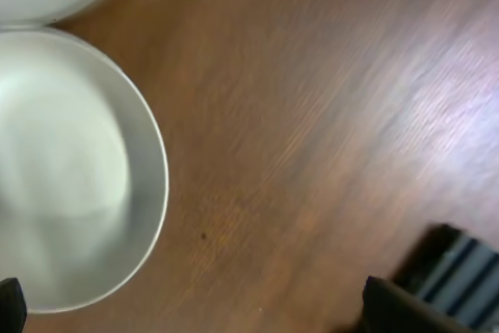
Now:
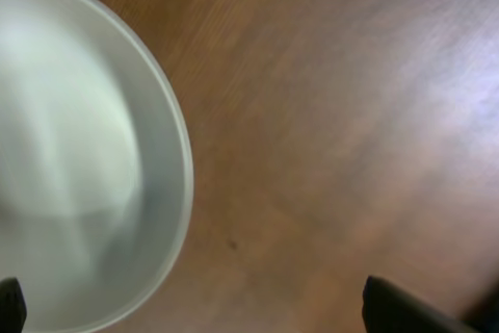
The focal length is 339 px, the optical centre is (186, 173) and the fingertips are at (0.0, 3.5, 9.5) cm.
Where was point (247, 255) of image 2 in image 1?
[215, 244]
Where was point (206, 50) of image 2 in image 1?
[179, 85]
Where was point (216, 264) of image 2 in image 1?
[190, 252]
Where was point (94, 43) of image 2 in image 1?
[92, 80]
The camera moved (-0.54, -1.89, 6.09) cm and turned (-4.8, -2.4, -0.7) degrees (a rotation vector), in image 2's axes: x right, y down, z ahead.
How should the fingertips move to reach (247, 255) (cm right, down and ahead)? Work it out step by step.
Same point in image 1: (215, 244)
Lens distortion: small
Corrected for the turn = (215, 244) rotated by (4.8, 2.4, 0.7) degrees = (228, 215)
Disparity in y = 215 - 255 = -40 px
Pixels from centre = 215 - 173 = 42 px
Depth = (focal length * move down - pixels from centre * move ahead) / disparity = (339 * (-1.89) - 42 * 6.09) / (-40) = (-640.71 - 255.78) / (-40) = -896.49 / (-40) = 22.4 cm
Right of the camera = (x - centre x) * depth / focal length = (247 - 186) * 22.4 / 339 = 4.0 cm
Down from the camera = (y - centre y) * depth / focal length = (255 - 173) * 22.4 / 339 = 5.4 cm
From the fingertips = (right, down, depth) - fingertips = (4.0, 5.4, 22.4) - (0.0, 3.5, 9.5) = (4.0, 1.9, 12.9) cm
Would closing now pinch that exact spot? no
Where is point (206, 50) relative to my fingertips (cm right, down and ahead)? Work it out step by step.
Same point in image 1: (179, 85)
Lens distortion: small, but there's too little parallax to triangulate reliably
Depth: about 19.8 cm
Right of the camera = (x - centre x) * depth / focal length = (206 - 186) * 19.8 / 339 = 1.2 cm
Down from the camera = (y - centre y) * depth / focal length = (50 - 173) * 19.8 / 339 = -7.2 cm
From the fingertips = (right, down, depth) - fingertips = (1.2, -7.2, 19.8) - (0.0, 3.5, 9.5) = (1.2, -10.7, 10.3) cm
Would closing now pinch that exact spot? no
